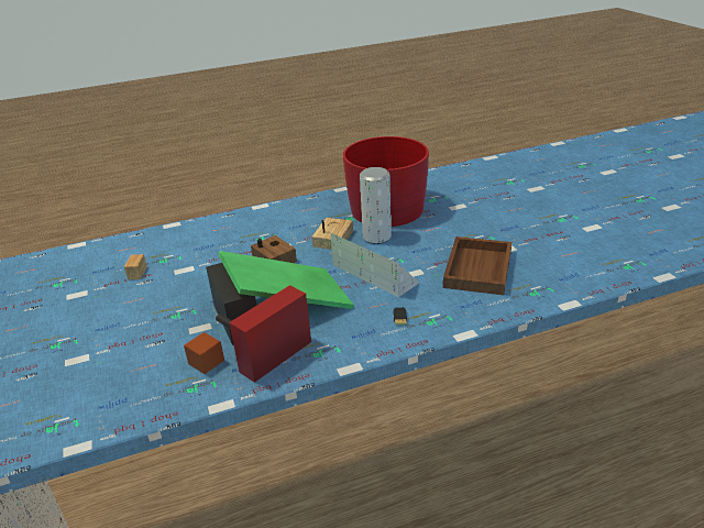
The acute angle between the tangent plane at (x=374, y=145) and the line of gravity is 1 deg.
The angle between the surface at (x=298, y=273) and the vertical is 63 deg.
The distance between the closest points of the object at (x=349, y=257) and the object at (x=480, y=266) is 0.040 meters.
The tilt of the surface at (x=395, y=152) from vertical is 3 deg.
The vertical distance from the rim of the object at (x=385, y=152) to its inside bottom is 0.118 meters.
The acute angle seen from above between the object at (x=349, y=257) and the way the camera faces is 44 deg.
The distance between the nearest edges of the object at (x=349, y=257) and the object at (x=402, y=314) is 0.037 meters.
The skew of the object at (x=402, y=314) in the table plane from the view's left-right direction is 89 deg.
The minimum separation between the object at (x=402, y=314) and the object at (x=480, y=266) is 0.088 meters.
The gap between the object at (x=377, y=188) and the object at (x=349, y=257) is 0.038 meters.
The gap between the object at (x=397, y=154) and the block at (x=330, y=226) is 0.030 meters.
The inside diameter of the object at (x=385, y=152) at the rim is 0.156 meters.
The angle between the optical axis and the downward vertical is 57 deg.
